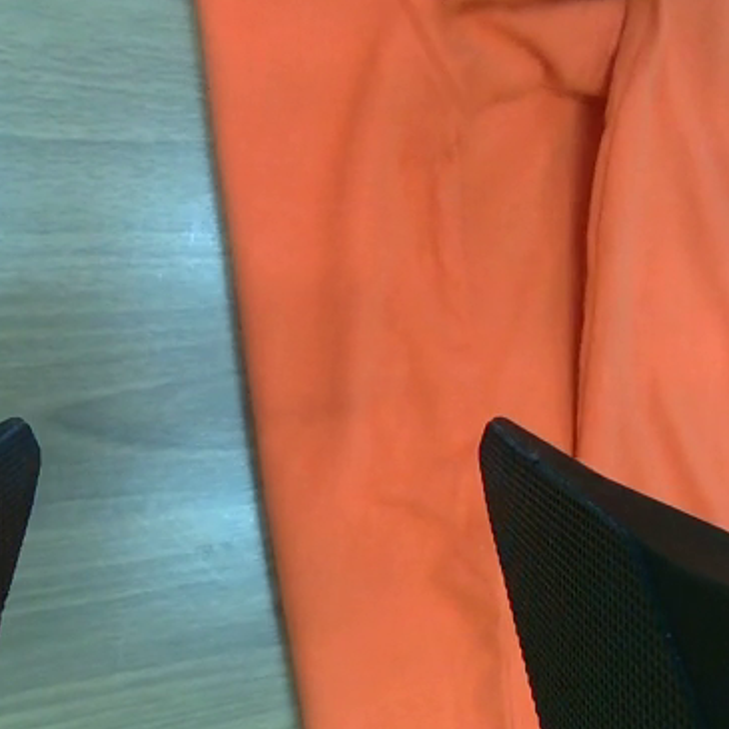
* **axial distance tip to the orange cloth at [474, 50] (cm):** 17.2
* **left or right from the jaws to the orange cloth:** right
